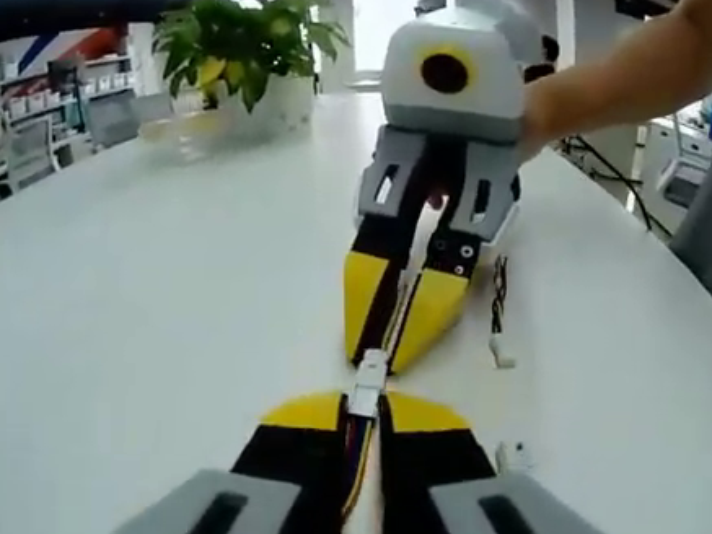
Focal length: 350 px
Camera distance of the potted plant near 248,44, in cm? No need to be exact.
48
At what distance from the camera does the round white table near 95,318 appear, in cm? No need to be exact.
18
Tell me the distance between the round white table near 95,318 and the spot at 587,425. Report lengths in cm. No need to be exact.
27
Please tell me the depth of the spot at 113,131 as seen from the camera. Report lengths in cm. No need to be exact.
230
Camera distance of the spot at 587,425, in cm? No need to be exact.
11
